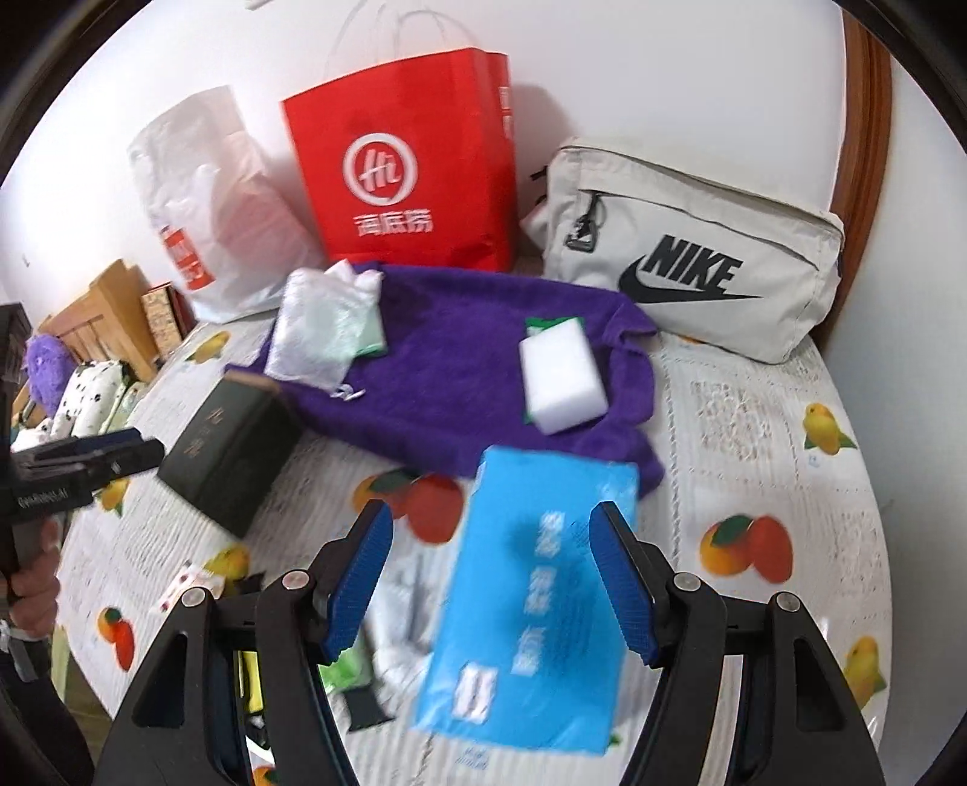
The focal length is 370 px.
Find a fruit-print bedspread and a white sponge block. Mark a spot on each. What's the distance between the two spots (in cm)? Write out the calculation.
Fruit-print bedspread: pixel (755, 436), depth ≈ 26.1 cm
White sponge block: pixel (565, 384), depth ≈ 24.9 cm
Offset in the image plane ≈ 18.0 cm
Depth offset = 26.1 - 24.9 = 1.2 cm
Straight-line distance = √(offset in the image plane² + depth offset²) = √(18.0² + 1.2²) = 18.0 cm
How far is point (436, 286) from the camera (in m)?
0.397
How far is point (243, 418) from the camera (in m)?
0.234
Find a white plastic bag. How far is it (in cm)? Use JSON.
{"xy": [205, 200], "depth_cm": 27.5}
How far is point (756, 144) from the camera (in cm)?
29.4
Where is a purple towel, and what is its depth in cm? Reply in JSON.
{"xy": [459, 369], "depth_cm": 32.8}
